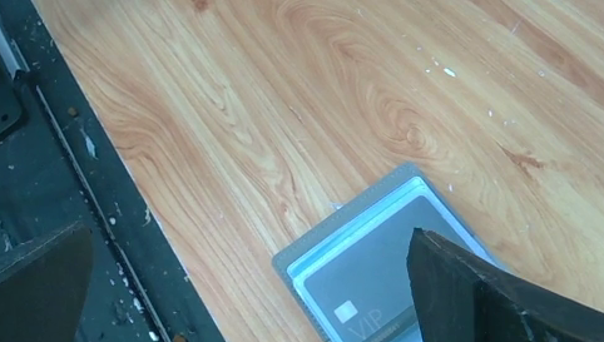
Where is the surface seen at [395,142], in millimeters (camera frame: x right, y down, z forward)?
(58, -18, 341)

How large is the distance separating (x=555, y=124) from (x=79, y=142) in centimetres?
32.6

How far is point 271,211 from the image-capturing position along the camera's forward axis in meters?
0.340

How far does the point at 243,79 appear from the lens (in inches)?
15.06

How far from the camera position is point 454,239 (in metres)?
0.300

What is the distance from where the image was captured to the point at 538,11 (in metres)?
0.355

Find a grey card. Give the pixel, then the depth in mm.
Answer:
(366, 301), 295 mm

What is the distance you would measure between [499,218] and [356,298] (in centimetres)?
9.3

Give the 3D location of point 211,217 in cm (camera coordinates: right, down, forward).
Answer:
(-5.9, 3.0, 34.7)

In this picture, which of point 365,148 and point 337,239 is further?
point 365,148

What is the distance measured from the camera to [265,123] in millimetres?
365

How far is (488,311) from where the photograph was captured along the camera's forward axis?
0.096m

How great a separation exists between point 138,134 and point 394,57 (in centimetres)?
18.8

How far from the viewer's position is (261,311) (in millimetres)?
317

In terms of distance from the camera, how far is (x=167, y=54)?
406 mm

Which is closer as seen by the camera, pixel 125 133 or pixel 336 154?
pixel 336 154

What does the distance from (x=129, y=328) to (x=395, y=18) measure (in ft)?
0.888

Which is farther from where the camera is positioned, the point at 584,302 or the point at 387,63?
the point at 387,63
